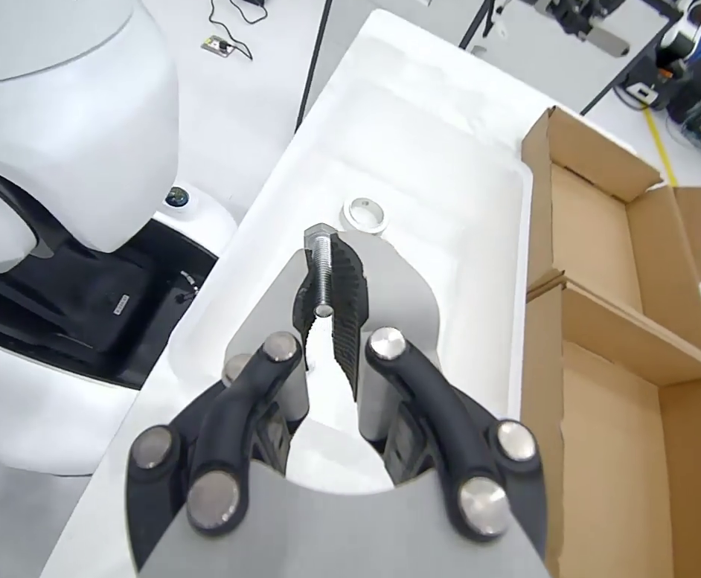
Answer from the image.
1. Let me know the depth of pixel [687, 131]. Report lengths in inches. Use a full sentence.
Pixel [687, 131] has a depth from the camera of 114.5 inches.
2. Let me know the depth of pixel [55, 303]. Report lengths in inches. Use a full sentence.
Pixel [55, 303] has a depth from the camera of 21.3 inches.
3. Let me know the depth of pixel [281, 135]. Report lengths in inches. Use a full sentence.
Pixel [281, 135] has a depth from the camera of 53.8 inches.
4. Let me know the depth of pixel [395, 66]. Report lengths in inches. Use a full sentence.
Pixel [395, 66] has a depth from the camera of 20.6 inches.
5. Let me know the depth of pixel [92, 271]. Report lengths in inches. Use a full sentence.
Pixel [92, 271] has a depth from the camera of 23.2 inches.
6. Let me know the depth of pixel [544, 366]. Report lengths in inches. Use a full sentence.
Pixel [544, 366] has a depth from the camera of 11.8 inches.
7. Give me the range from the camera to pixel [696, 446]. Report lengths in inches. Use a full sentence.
The camera sees pixel [696, 446] at a depth of 13.4 inches.
